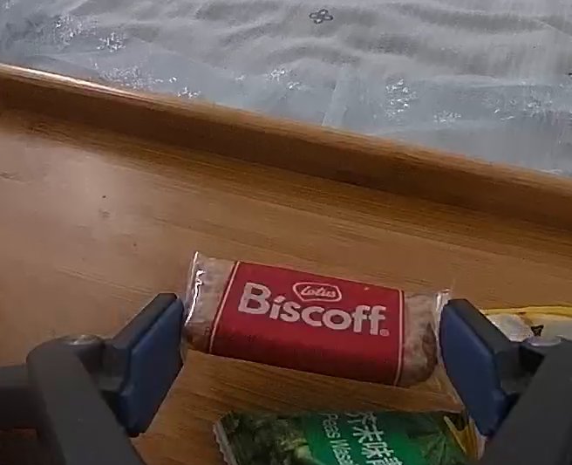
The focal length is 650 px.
Prompt: distance from camera to the spot at 166,233? [cm]
Response: 22.5 centimetres

Prompt: How much further away from here is the spot at 500,14 than the spot at 345,107? [cm]
Response: 9.0 centimetres

Prompt: Which of the spot at 99,89 and the spot at 180,423 is the camera farther from?
Response: the spot at 99,89

Prompt: Give an estimate of the distance between the spot at 166,233 and the spot at 133,194. [cm]
Response: 2.5 centimetres

Prompt: closer one? the spot at 92,358 / the spot at 133,194
Response: the spot at 92,358

